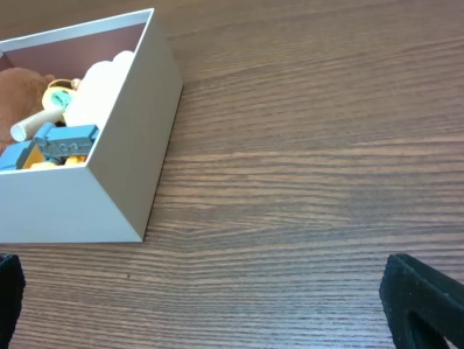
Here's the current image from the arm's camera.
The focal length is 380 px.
**The box seen at (82, 203) within 0.4 m of the fingers' ends? Yes or no?**
Yes.

**Does the brown plush seen at (9, 99) appear on the right-hand side relative to the gripper? Yes or no?**
No.

**Measured only along the gripper's pointing direction, how far away from the fingertips is the brown plush seen at (9, 99)?**
Approximately 0.251 m.

